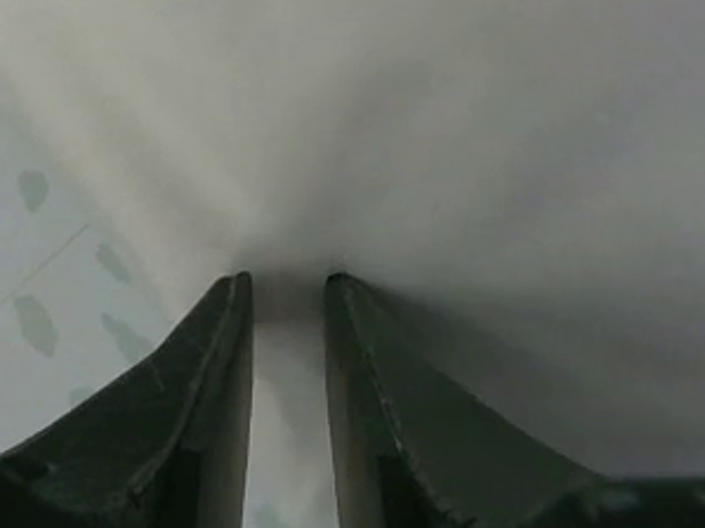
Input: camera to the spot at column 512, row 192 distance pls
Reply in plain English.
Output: Relative to the camera, the spot at column 512, row 192 sits at a depth of 4.9 inches.
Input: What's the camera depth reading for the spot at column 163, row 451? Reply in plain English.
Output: The depth of the spot at column 163, row 451 is 3.1 inches.
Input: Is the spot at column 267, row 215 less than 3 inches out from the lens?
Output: No.
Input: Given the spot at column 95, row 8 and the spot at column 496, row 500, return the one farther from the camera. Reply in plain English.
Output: Of the two, the spot at column 95, row 8 and the spot at column 496, row 500, the farther is the spot at column 95, row 8.
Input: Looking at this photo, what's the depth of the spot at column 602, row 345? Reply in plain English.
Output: The spot at column 602, row 345 sits 5.2 inches from the camera.
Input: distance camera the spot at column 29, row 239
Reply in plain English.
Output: The camera depth at the spot at column 29, row 239 is 7.3 inches.
